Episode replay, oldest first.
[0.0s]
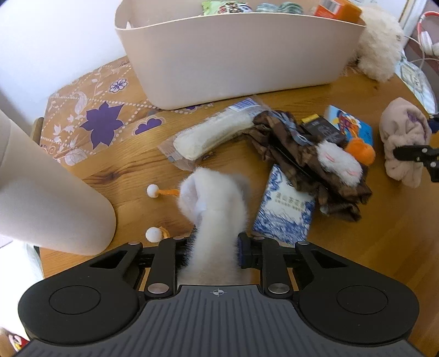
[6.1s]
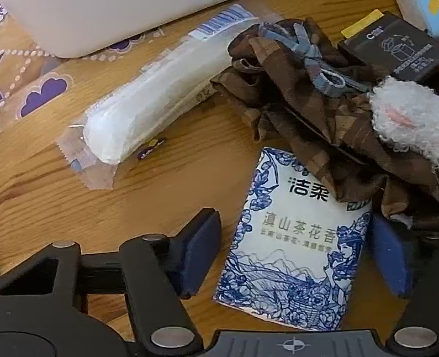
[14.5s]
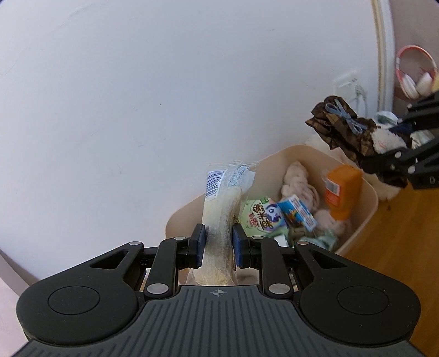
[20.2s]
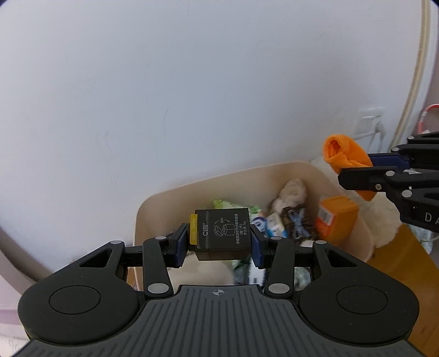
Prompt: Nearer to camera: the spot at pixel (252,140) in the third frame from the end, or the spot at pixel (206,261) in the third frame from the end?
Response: The spot at pixel (206,261) in the third frame from the end is closer to the camera.

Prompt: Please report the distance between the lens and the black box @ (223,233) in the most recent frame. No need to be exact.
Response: It's 11 cm away.

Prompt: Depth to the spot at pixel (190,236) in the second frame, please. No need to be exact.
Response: 11 cm or so.

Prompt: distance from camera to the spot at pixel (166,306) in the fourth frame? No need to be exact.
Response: 5 cm or so.

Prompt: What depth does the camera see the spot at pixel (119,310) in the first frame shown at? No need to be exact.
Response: Estimated at 4 cm.

